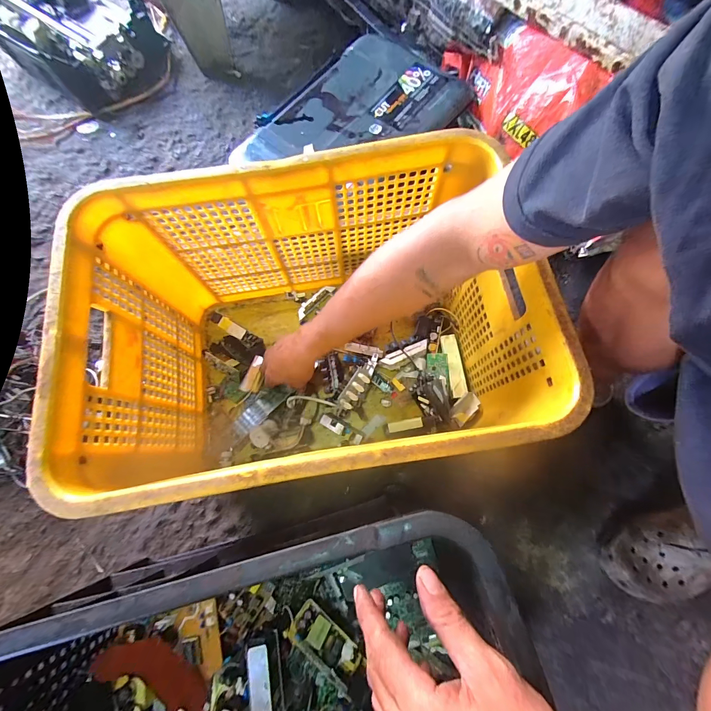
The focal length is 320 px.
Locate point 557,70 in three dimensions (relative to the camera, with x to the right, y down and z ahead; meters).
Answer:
(0.308, -0.433, 0.487)

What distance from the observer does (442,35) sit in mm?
572

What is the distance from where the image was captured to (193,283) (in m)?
0.55

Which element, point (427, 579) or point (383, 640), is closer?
point (383, 640)

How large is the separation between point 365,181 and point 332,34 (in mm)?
712

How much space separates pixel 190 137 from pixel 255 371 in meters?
0.61

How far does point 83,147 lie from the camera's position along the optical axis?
0.72m

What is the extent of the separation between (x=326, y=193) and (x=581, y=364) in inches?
13.70

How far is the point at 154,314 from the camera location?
0.47 m

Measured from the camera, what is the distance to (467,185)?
0.43 meters

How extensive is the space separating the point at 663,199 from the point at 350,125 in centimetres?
57.0

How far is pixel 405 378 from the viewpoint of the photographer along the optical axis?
0.59 m

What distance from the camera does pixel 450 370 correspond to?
1.843 ft

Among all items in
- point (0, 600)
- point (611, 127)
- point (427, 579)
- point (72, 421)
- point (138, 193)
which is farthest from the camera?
point (0, 600)

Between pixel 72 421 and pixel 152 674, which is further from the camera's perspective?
pixel 152 674

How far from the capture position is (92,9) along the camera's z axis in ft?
2.52

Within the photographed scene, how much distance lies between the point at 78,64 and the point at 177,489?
0.94m

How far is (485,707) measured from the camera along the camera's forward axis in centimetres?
16.3

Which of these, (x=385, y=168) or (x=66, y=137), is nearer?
(x=385, y=168)

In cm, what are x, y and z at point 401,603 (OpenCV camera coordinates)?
(5.8, 31.2, 40.2)

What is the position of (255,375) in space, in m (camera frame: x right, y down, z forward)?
(-0.172, 0.035, 0.554)

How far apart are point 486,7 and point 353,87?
235 millimetres

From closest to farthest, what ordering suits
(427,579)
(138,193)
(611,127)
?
(611,127) → (427,579) → (138,193)
